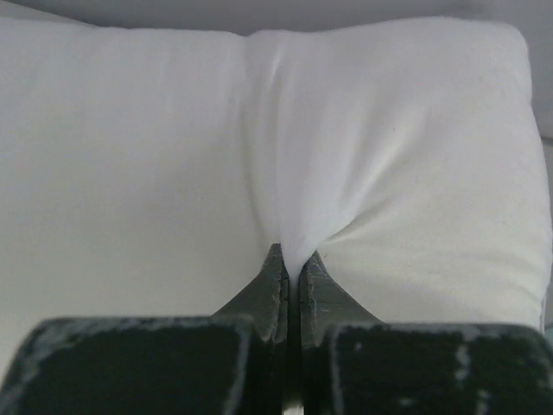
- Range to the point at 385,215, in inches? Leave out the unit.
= 6.4
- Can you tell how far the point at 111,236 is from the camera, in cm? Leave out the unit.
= 28.8
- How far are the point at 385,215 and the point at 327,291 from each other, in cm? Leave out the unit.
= 8.0
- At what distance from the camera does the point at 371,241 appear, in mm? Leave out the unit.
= 157
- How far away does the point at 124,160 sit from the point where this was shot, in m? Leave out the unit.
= 0.293
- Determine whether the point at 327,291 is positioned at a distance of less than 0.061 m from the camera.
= no
